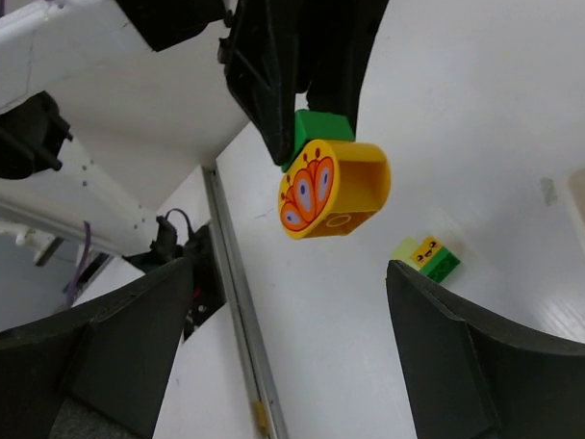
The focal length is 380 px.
**What's the length of the vector from the spot at pixel (384, 104) to the spot at pixel (90, 217) (millimeters)? Roughly is fine. Number only.**
440

**Which of the spot at pixel (327, 375) and the spot at pixel (384, 104) is at the greater distance from the camera?**
spot at pixel (384, 104)

**How far is it from the spot at pixel (146, 349) over to the spot at pixel (506, 156) (millimeters)? Roughly is fine. Number only.**
412

**How much distance lies between the spot at pixel (424, 100) and the spot at pixel (327, 375), point to point (millimeters)? Roughly is fine. Number only.**
380

**Distance from camera: which is greater, the spot at pixel (90, 217) or the spot at pixel (22, 375)?**
spot at pixel (90, 217)

**Which of the two, the spot at pixel (424, 100) or the spot at pixel (146, 349), is further from the camera?**
spot at pixel (424, 100)

